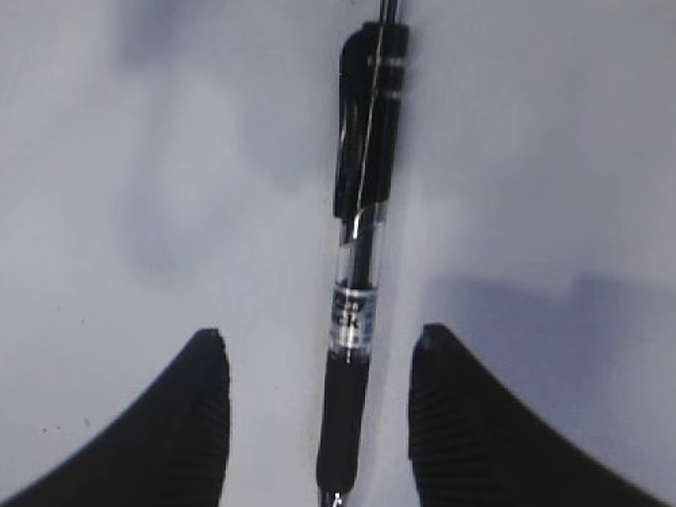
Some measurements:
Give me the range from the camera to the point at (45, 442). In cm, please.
20.6 centimeters
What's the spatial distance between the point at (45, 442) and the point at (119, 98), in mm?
108 millimeters
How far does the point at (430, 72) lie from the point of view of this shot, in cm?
16.7 centimeters
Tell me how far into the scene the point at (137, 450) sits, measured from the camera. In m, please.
0.079 meters
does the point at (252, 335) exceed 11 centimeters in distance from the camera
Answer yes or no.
yes
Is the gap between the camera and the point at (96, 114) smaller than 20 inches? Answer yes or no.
yes
